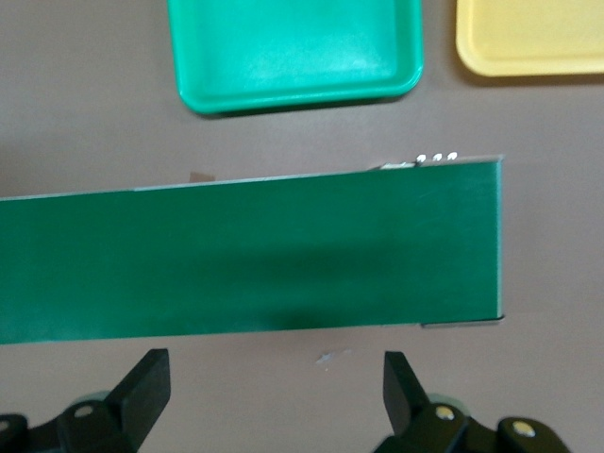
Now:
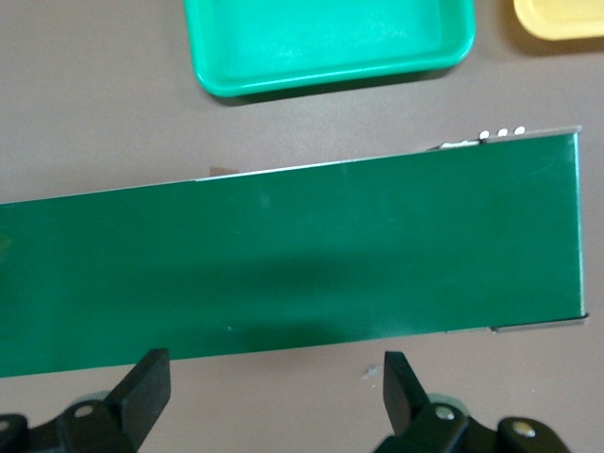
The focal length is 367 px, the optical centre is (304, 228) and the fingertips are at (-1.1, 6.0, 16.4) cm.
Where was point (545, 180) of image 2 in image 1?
[471, 201]
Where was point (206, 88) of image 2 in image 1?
[187, 104]
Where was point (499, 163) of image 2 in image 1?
[432, 184]
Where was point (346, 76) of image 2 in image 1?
[311, 99]
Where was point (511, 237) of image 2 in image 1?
[439, 247]
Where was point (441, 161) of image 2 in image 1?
[382, 180]
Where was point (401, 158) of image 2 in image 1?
[347, 175]
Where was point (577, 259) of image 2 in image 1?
[495, 268]
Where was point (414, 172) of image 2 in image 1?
[358, 188]
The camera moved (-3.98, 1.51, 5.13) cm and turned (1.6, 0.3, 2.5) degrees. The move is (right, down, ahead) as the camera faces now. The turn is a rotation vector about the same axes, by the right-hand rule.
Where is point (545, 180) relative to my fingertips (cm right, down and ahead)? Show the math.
Match in image 1: (471, 201)
Lens distortion: small
Without the rotation = (471, 201) rotated by (-1.6, -0.3, -2.5) degrees = (467, 204)
Shift in x = 467 - 545 = -78 px
Pixels from centre = 467 - 304 = 163 px
Depth = (focal length · move right - pixels from centre · move ahead) / shift = (367 · (-3.98) - 163 · 5.13) / (-78) = (-1460.66 - 836.19) / (-78) = -2296.85 / (-78) = 29.4 cm
Right of the camera ≈ 19.6 cm
Down from the camera ≈ -3.9 cm
Offset = (right, down, depth) - fingertips = (19.6, -3.9, 29.4) - (-1.1, 6.0, 16.4) = (20.7, -9.9, 13.0) cm
Between the fingers? no
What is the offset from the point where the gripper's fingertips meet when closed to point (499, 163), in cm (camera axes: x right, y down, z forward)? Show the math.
Match in image 1: (432, 184)
Lens distortion: small
Without the rotation = (432, 184) rotated by (-1.6, -0.3, -2.5) degrees = (428, 189)
Shift in x = 428 - 499 = -71 px
Pixels from centre = 428 - 304 = 124 px
Depth = (focal length · move right - pixels from centre · move ahead) / shift = (367 · (-3.98) - 124 · 5.13) / (-71) = (-1460.66 - 636.12) / (-71) = -2096.78 / (-71) = 29.5 cm
Right of the camera ≈ 15.8 cm
Down from the camera ≈ -5.3 cm
Offset = (right, down, depth) - fingertips = (15.8, -5.3, 29.5) - (-1.1, 6.0, 16.4) = (16.9, -11.3, 13.1) cm
Between the fingers? no
